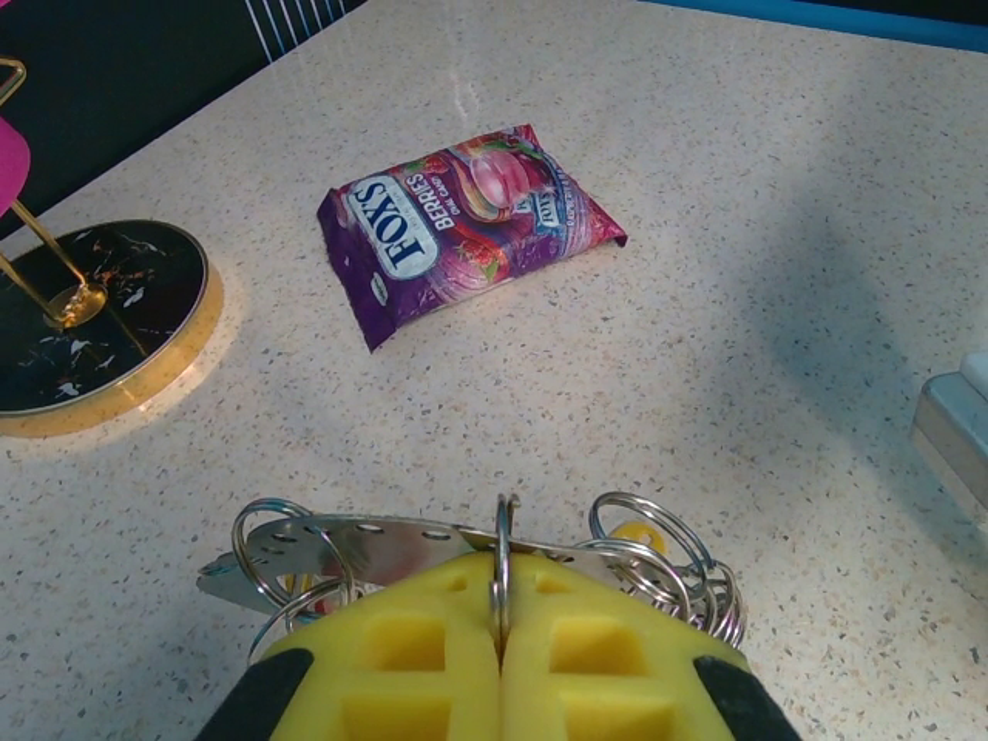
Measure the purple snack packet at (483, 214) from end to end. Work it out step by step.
True span ≈ 15.4 cm
Endpoints: (338, 275), (570, 178)
Apparent span = √((570 - 338)² + (275 - 178)²) = 251 px
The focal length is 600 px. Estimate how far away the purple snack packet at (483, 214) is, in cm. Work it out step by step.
Depth = focal length × true span / apparent span = 600 × 15.4 / 251 = 36.8 cm
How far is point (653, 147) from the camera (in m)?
0.428
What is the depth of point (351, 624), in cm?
7.0
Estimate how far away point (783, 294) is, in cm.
33.4
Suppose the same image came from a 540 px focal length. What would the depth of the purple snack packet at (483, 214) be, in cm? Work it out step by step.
Depth = focal length × true span / apparent span = 540 × 15.4 / 251 = 33.1 cm
